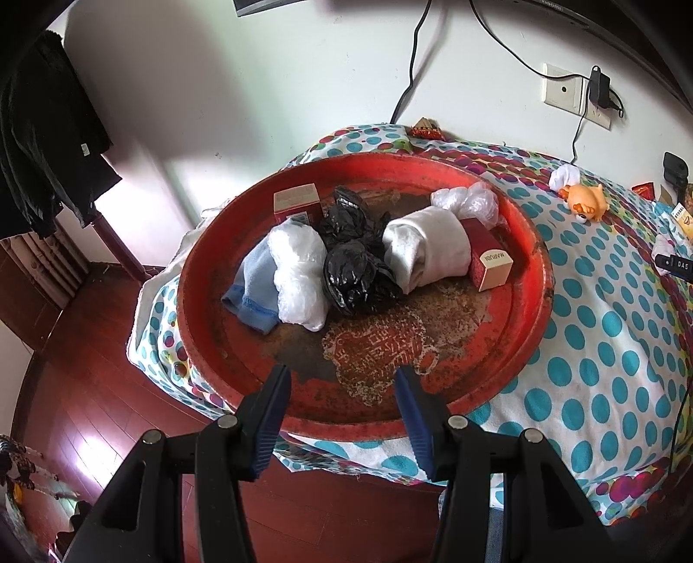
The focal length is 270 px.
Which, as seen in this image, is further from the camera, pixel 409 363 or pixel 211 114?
pixel 211 114

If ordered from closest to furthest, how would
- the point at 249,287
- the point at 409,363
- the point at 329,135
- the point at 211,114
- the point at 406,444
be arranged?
the point at 406,444 → the point at 409,363 → the point at 249,287 → the point at 329,135 → the point at 211,114

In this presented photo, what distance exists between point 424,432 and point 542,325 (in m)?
0.118

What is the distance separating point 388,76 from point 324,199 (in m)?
0.302

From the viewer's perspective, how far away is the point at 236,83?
403 millimetres

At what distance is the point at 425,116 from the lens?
0.398m

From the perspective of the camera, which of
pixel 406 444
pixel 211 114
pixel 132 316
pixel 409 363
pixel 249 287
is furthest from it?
pixel 132 316

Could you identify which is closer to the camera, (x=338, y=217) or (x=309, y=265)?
(x=309, y=265)

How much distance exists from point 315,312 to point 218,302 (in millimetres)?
112

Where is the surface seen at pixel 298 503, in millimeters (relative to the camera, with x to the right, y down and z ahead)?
(-122, 569, 575)

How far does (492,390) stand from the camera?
0.116 meters

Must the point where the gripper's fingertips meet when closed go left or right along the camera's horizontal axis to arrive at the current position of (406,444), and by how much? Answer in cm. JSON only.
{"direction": "right", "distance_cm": 4.0}

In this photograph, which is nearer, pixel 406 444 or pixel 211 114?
pixel 406 444

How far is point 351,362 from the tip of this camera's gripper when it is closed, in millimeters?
52

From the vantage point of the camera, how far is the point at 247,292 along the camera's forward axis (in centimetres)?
20.1

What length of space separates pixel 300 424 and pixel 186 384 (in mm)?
327

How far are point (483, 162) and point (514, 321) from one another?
0.305m

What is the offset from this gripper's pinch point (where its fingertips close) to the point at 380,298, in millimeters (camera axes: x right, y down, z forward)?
(27, -35, 52)

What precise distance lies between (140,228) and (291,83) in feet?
3.242

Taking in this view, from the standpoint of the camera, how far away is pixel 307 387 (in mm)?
175

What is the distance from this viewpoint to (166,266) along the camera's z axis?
1.143 m

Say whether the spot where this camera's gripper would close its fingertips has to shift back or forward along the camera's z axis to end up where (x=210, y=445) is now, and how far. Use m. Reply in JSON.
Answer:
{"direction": "back", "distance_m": 0.069}

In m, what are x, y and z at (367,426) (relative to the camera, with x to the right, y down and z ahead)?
(0.012, 0.062, 0.118)

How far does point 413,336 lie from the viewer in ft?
0.612

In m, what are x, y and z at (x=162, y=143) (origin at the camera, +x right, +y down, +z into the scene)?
(-0.536, -0.462, 0.557)

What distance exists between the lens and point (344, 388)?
0.559 ft

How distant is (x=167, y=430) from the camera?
0.733 metres
